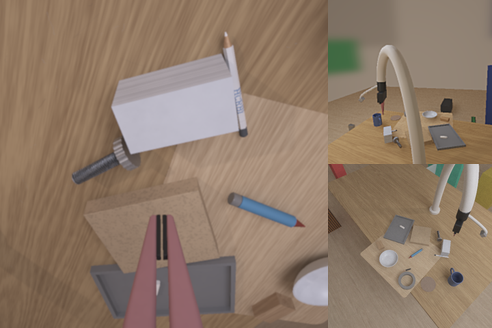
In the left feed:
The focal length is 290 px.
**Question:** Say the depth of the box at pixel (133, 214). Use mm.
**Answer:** 368 millimetres

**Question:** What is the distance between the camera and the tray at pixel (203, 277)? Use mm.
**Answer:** 499 millimetres

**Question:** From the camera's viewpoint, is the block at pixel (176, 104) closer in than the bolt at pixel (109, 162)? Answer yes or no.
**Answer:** yes

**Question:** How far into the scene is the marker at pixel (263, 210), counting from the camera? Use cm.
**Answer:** 37.9 centimetres

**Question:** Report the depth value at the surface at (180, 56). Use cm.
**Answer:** 27.4 centimetres

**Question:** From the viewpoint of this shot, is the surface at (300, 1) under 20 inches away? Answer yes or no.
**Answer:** yes

